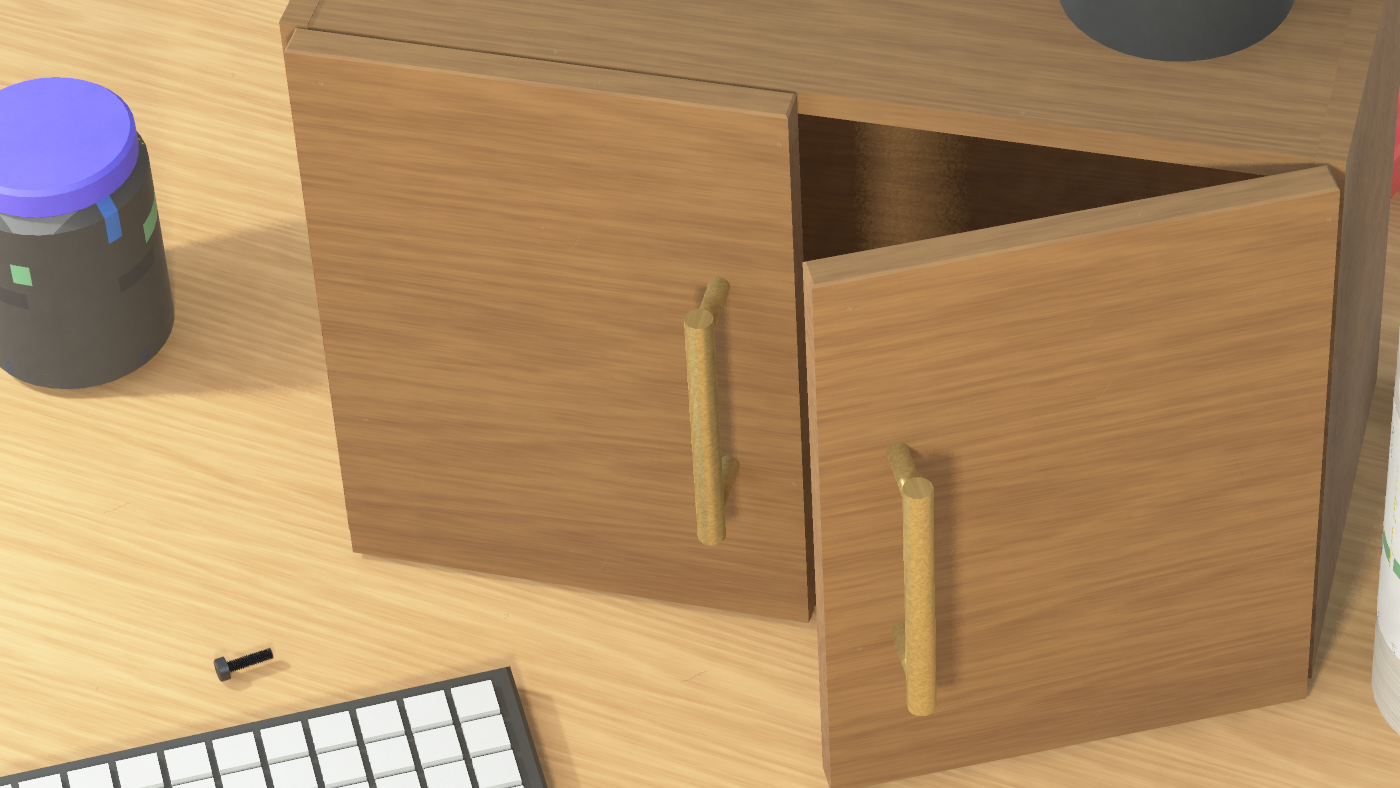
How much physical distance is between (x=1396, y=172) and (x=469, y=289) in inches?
18.26

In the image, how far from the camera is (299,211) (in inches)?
81.75

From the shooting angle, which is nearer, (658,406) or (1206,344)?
(1206,344)

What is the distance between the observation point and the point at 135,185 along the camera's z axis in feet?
6.39

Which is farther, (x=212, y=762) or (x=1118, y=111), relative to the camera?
(x=212, y=762)

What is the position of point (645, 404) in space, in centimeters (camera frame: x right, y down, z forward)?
(-2.1, 0.4, 181.7)

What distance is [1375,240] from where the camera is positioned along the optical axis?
185.3 cm

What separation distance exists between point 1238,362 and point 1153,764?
197 mm

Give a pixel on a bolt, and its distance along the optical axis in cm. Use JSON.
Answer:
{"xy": [240, 663], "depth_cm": 187.5}

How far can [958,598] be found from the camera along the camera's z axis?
1.76m

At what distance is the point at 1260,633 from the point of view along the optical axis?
5.932ft

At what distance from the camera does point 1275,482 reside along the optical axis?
175.2 centimetres

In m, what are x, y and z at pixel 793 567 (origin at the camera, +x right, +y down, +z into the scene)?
(0.037, 0.068, 1.861)

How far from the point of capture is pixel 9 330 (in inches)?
77.89

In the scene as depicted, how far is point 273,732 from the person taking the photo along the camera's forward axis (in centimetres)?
183.3

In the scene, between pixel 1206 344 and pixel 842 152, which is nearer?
pixel 1206 344

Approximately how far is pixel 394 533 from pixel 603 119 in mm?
259
